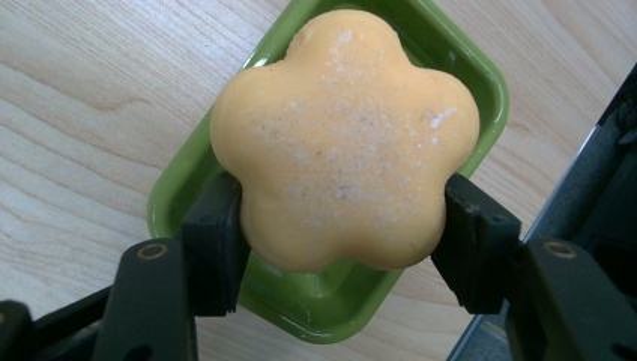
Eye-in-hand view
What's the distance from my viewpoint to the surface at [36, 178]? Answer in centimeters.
12.9
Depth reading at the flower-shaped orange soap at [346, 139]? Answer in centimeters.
6.9
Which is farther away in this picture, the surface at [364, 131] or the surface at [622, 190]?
surface at [622, 190]
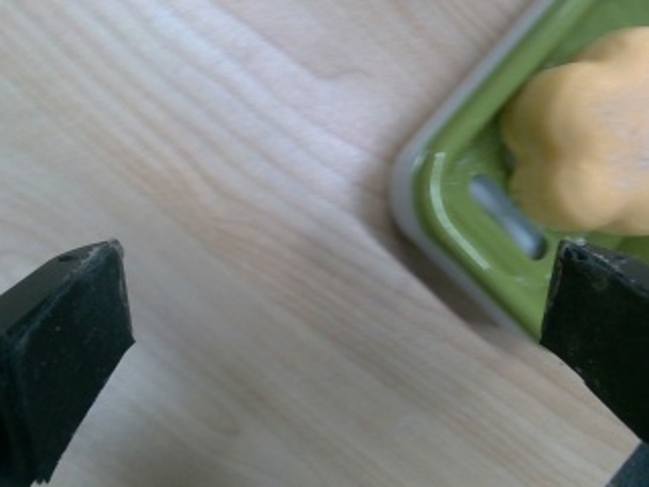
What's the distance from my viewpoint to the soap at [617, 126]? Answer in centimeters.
13.1
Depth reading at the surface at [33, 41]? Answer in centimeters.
13.8
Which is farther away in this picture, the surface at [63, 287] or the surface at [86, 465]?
surface at [86, 465]
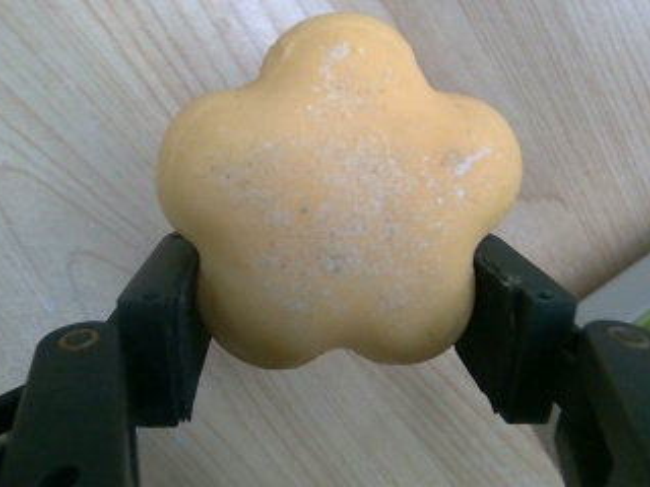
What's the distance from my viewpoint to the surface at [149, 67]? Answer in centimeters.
11.4
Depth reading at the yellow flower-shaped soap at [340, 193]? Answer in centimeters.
6.8
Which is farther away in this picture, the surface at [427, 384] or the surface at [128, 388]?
surface at [427, 384]
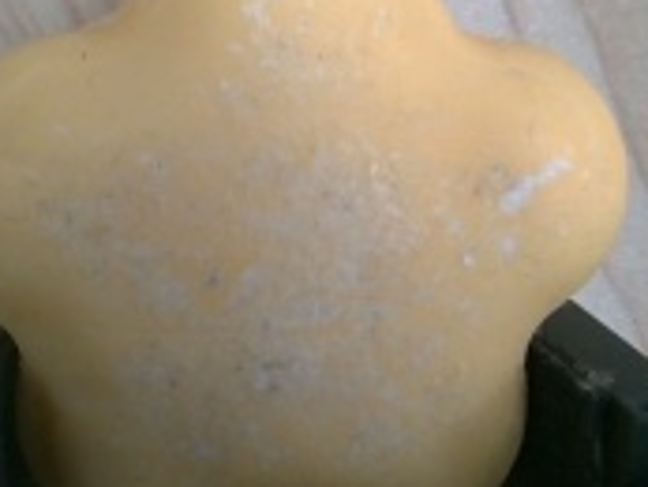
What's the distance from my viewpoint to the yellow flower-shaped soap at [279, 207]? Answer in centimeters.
6.6
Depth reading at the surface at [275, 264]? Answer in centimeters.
6.7
